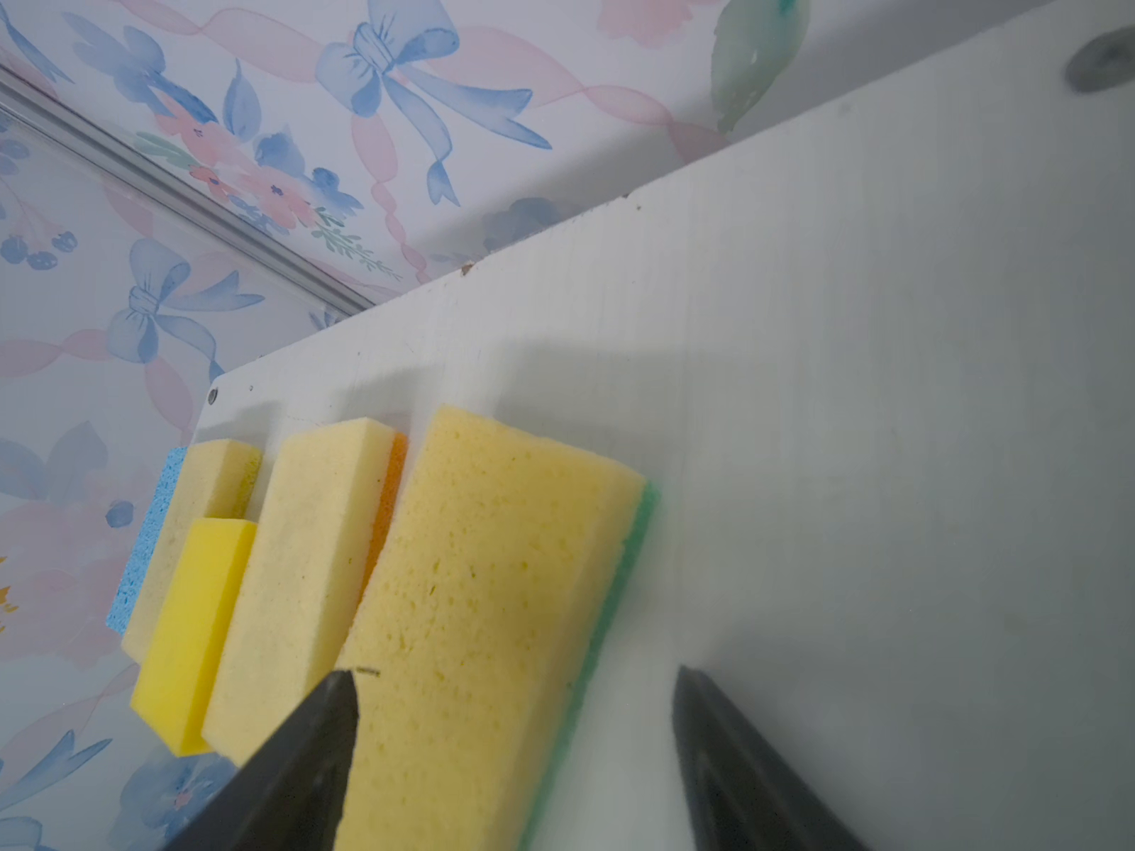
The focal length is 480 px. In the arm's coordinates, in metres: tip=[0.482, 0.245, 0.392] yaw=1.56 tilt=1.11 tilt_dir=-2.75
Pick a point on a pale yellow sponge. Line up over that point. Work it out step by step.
Pale yellow sponge: at (477, 615)
Where the gripper would land: (548, 698)
Offset right in the image ≈ -0.015 m
Offset up in the image ≈ 0.017 m
Image right, in the arm's axes = (cos(yaw), sin(yaw)) = (cos(1.56), sin(1.56)) = (0.011, 1.000)
Image up, in the arm's axes = (-sin(yaw), cos(yaw)) = (-1.000, 0.011)
Move = offset right · image right + offset up · image up = -0.015 · (0.011, 1.000) + 0.017 · (-1.000, 0.011) = (-0.017, -0.015) m
Goal = tip + move = (0.482, 0.245) + (-0.017, -0.015) = (0.465, 0.230) m
Distance to move = √((-0.017)² + (-0.015)²) = 0.023 m
Lined up before the move (within 0.02 m)? 0.023 ≥ 0.02, so no
